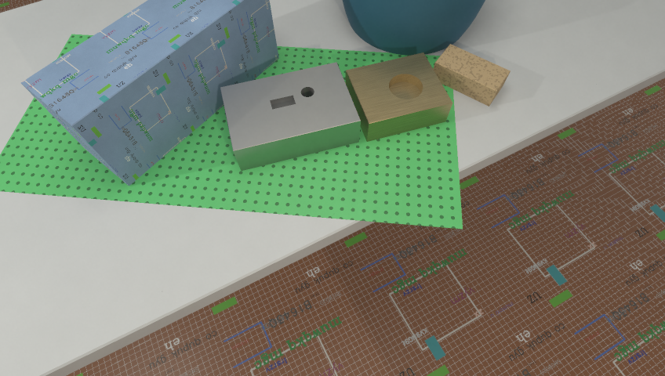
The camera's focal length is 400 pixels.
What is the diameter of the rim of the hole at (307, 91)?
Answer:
1.6 centimeters
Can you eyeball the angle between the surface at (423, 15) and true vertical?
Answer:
3°
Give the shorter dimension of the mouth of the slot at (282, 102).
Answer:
1.4 centimeters
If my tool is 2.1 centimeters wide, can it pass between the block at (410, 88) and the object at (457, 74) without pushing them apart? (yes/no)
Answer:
No
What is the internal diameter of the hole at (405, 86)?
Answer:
4.1 centimeters
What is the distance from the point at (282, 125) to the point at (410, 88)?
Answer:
17.0 centimeters
